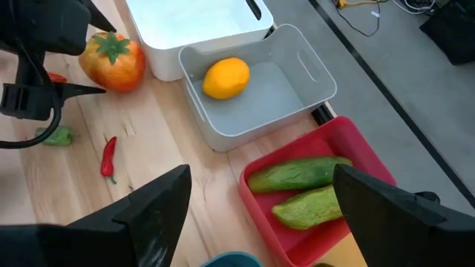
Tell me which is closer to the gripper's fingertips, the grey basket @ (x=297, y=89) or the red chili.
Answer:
the red chili
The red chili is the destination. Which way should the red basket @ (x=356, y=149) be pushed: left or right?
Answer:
left
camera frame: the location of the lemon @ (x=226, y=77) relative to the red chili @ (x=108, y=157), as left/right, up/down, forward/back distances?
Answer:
14.7cm right, then 11.0cm up, then 4.0cm forward
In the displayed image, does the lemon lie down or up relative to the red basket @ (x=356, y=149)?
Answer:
up
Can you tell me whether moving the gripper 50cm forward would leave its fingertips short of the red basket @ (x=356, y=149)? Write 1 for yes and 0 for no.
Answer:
0
